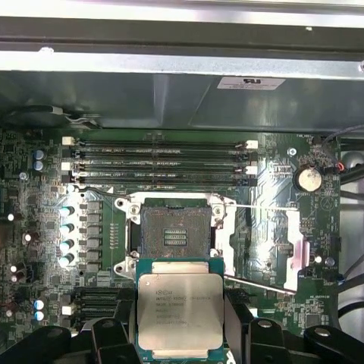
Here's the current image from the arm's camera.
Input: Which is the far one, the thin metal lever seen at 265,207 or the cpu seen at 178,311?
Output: The thin metal lever.
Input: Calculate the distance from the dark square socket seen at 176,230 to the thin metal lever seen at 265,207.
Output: 0.080 m.
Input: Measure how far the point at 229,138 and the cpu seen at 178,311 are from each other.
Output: 0.158 m.
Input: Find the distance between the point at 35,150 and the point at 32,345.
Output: 0.193 m.
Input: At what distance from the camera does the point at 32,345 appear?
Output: 0.089 m.
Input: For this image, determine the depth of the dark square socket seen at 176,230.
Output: 0.254 m.
